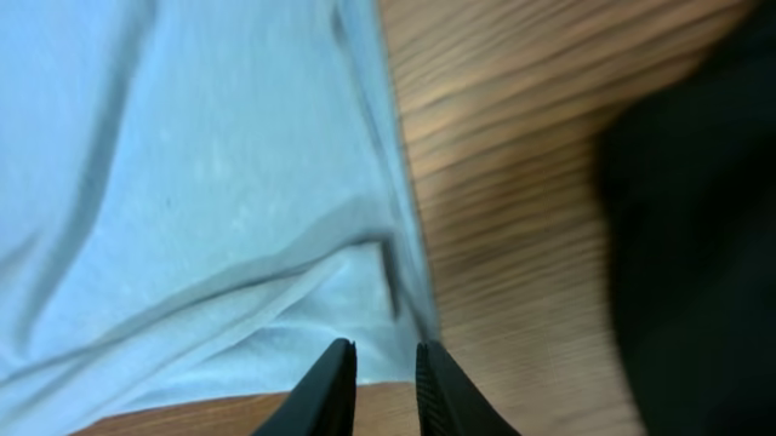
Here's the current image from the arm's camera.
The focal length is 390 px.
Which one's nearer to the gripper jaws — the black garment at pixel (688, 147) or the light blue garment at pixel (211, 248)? black garment
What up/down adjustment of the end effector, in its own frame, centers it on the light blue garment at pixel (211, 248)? down: 1.2 inches
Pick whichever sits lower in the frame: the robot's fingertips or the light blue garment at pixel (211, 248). the robot's fingertips
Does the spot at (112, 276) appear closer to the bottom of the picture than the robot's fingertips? no
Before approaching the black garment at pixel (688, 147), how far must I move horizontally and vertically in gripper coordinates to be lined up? right: 4.0 inches and up: 1.5 inches
